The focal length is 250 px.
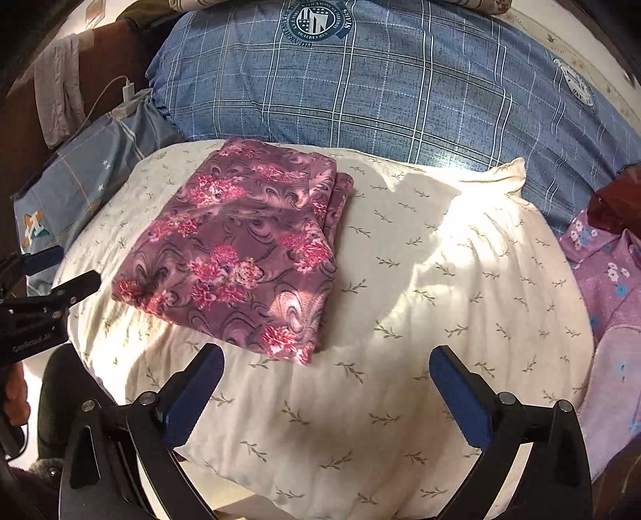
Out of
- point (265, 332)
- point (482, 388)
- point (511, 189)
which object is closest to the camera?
point (482, 388)

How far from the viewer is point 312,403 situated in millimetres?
167

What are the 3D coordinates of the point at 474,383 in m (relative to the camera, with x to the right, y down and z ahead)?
(0.056, 0.041, 0.073)

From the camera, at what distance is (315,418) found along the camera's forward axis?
16.1 cm

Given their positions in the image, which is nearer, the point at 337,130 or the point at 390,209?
the point at 390,209

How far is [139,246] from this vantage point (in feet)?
0.623

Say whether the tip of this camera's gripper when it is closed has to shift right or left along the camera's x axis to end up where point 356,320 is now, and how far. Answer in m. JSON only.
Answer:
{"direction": "right", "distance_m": 0.026}

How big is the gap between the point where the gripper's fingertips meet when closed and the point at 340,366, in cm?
6.7

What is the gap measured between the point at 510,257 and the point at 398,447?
27.4cm

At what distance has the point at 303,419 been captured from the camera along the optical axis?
0.527 feet

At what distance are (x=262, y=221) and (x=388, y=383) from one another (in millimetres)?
175

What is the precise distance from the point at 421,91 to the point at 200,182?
1.313 ft

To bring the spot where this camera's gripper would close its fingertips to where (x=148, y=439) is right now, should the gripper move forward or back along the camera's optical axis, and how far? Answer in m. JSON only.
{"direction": "back", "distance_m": 0.086}

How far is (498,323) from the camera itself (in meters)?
0.206

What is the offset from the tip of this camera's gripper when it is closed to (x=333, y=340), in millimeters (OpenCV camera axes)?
(6, 18, 65)

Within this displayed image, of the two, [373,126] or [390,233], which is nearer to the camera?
[390,233]

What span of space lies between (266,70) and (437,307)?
52.9 centimetres

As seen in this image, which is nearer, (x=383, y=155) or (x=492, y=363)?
(x=492, y=363)

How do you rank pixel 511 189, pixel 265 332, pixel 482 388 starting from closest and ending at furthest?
pixel 482 388
pixel 265 332
pixel 511 189

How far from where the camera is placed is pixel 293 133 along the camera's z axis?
435 mm

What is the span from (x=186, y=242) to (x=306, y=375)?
0.502ft

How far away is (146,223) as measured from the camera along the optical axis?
11.24 inches

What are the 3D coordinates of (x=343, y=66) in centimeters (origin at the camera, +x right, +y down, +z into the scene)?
(3.5, -39.1, 34.2)

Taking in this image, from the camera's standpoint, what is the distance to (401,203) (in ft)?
1.041

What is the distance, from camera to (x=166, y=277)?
0.183m

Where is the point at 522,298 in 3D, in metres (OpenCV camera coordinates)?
(0.236, 0.031, 0.223)

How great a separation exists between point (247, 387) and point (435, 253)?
0.770ft
